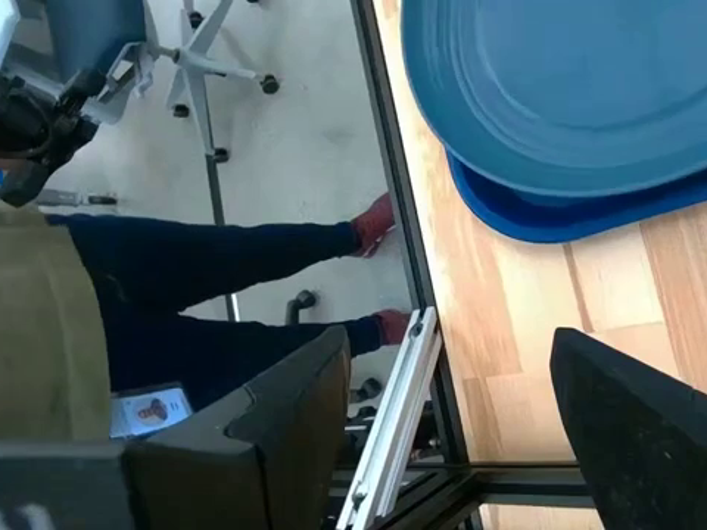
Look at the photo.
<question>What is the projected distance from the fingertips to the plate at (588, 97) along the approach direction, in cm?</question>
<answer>19.8 cm</answer>
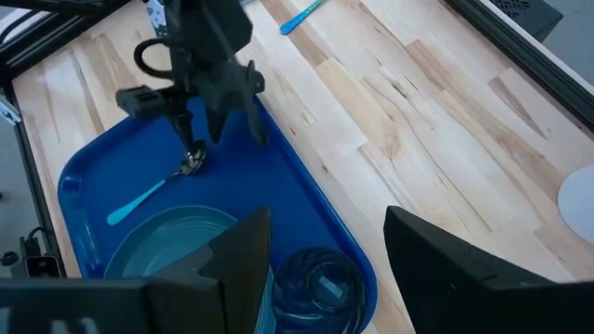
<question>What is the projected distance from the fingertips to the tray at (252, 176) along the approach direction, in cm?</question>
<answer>31.9 cm</answer>
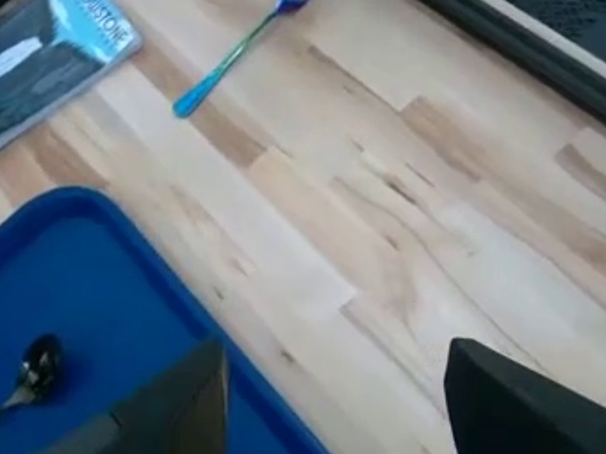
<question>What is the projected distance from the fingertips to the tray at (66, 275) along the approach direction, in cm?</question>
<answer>37.4 cm</answer>
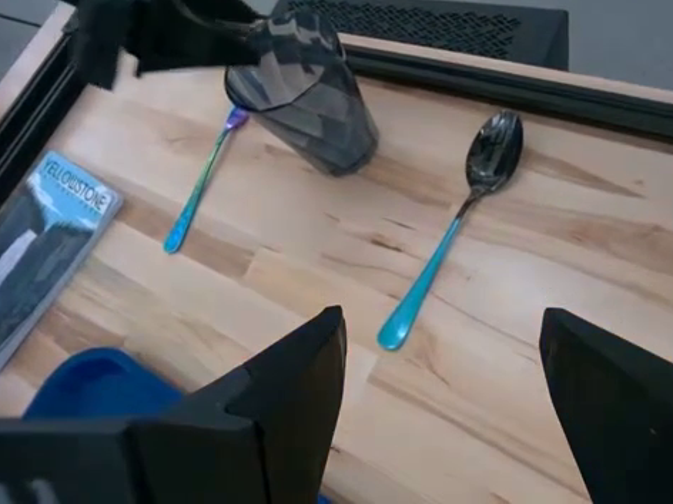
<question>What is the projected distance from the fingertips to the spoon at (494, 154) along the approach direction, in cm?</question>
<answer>26.8 cm</answer>
